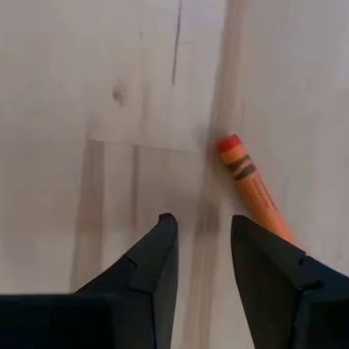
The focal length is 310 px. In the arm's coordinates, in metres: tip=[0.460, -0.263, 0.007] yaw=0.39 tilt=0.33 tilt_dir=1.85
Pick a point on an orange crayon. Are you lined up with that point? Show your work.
Orange crayon: pixel (253, 189)
Where the gripper would land: (209, 225)
Offset right in the image ≈ 0.015 m
Offset up in the image ≈ 0.013 m
Image right, in the arm's axes = (cos(yaw), sin(yaw)) = (cos(0.39), sin(0.39)) = (0.925, 0.380)
Image up, in the arm's axes = (-sin(yaw), cos(yaw)) = (-0.380, 0.925)
Move = offset right × image right + offset up × image up = 0.015 × (0.925, 0.380) + 0.013 × (-0.380, 0.925) = (0.009, 0.018) m
Goal = tip + move = (0.460, -0.263) + (0.009, 0.018) = (0.469, -0.245) m
Distance to move = √(0.009² + 0.018²) = 0.02012 m
Lined up (within 0.02 m)? 0.02012 ≥ 0.02, so no
